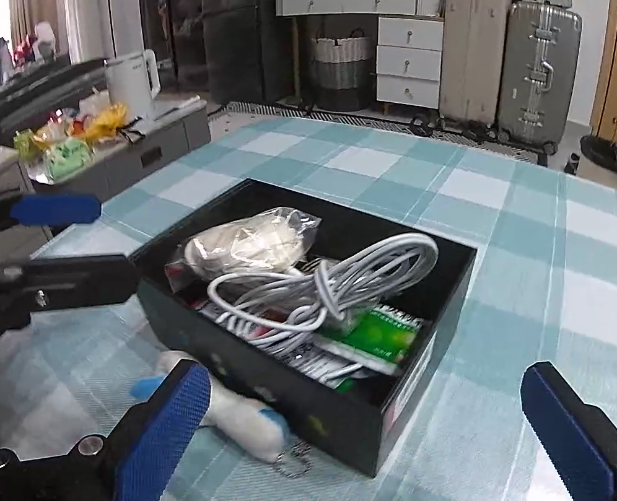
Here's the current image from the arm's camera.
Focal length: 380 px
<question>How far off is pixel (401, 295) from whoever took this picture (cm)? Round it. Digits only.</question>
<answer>25</answer>
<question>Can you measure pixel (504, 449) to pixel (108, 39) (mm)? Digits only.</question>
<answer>3870</answer>
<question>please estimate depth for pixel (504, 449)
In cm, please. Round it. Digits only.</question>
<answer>17</answer>
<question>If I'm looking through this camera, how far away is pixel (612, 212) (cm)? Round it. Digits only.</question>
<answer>35</answer>
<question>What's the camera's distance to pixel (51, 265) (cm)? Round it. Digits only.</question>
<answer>11</answer>
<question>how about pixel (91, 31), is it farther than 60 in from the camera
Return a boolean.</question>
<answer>true</answer>
